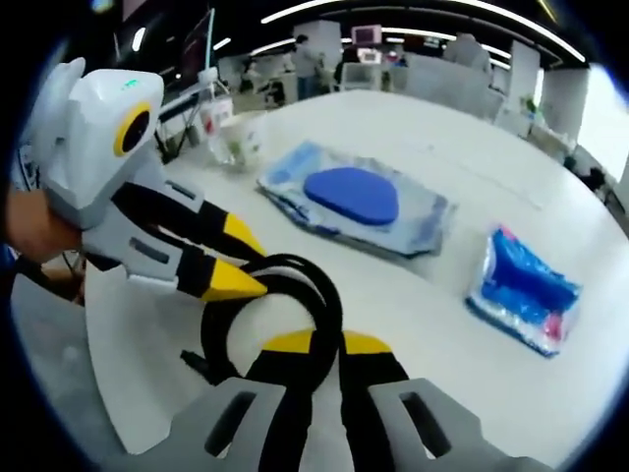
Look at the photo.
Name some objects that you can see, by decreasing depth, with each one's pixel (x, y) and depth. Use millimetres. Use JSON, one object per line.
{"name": "white office chair", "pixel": [355, 76], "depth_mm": 1962}
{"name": "clear plastic bottle", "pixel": [221, 154], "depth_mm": 313}
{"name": "blue tissue packet", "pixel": [424, 214], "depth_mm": 187}

